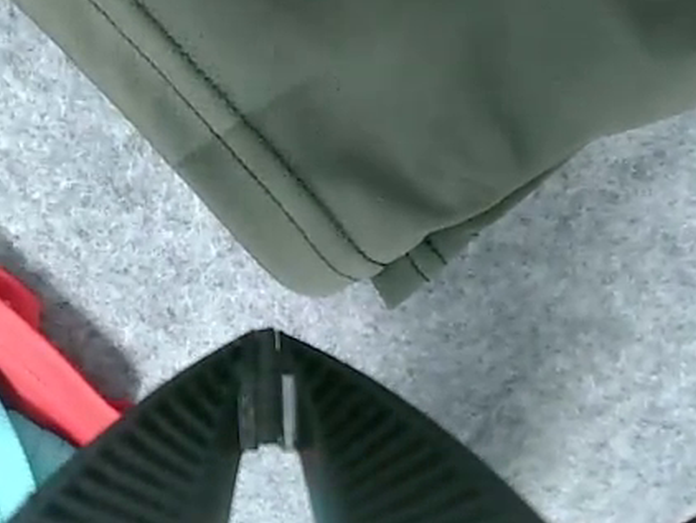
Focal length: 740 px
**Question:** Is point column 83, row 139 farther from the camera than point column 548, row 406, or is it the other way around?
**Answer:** point column 548, row 406

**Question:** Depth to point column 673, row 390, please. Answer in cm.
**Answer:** around 23 cm

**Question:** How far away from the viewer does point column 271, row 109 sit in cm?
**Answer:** around 17 cm

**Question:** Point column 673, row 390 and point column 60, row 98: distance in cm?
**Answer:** around 19 cm

